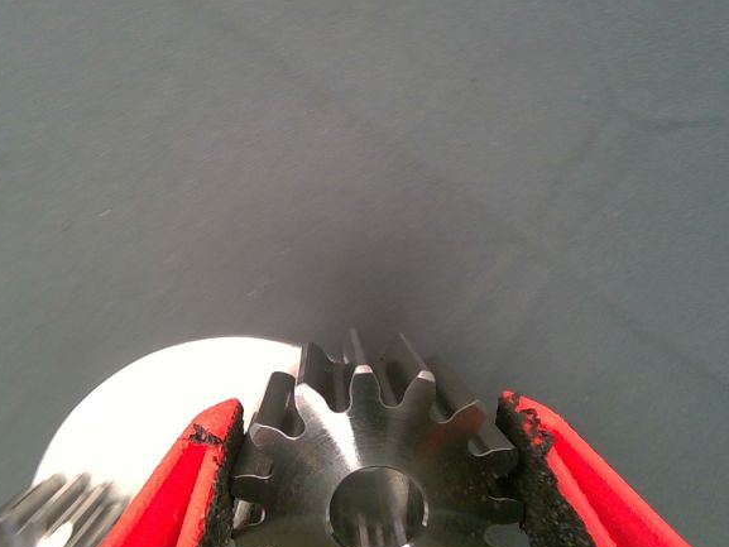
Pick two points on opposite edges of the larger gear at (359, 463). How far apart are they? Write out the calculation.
Real size ≈ 4.6 cm
Endpoints: (238, 463), (514, 463)
Apparent size = 514 - 238 = 276 px
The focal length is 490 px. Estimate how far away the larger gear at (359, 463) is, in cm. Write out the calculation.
Distance = focal length · real size / apparent size = 490 · 4.6 / 276 = 8.2 cm
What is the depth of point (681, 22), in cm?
15.9
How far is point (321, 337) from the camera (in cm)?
16.1
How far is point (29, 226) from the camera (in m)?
0.151
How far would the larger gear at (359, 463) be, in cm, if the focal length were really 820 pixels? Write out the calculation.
Distance = focal length · real size / apparent size = 820 · 4.6 / 276 = 13.7 cm
